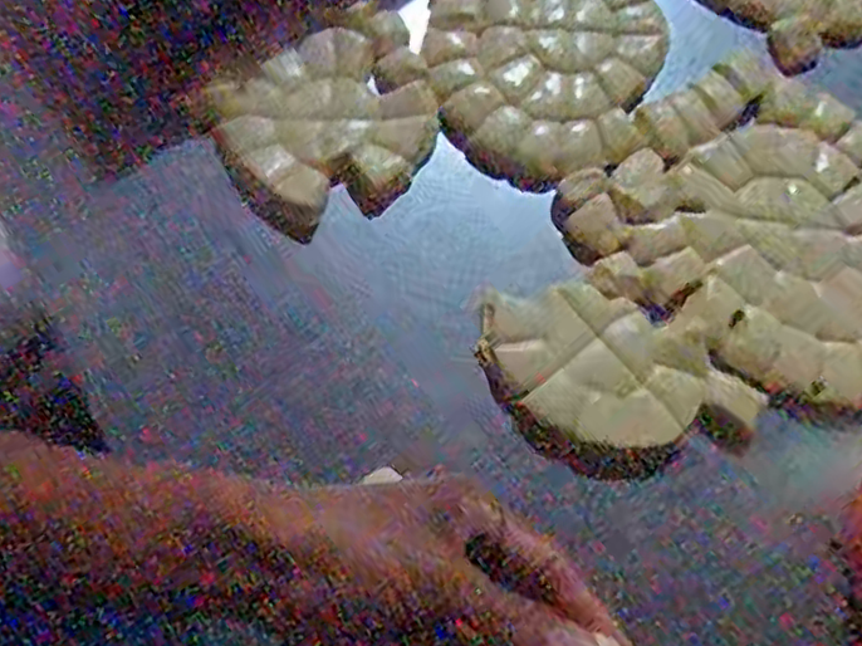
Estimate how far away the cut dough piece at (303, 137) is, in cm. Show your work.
Edges: (231, 180), (425, 67)
True size ≈ 17.6 cm
Apparent size = √((425 − 231)² + (180 − 67)²) = 225 px
Focal length ≈ 760 px
Depth = focal length × true size / apparent size = 760 × 17.6 / 225 = 59.4 cm
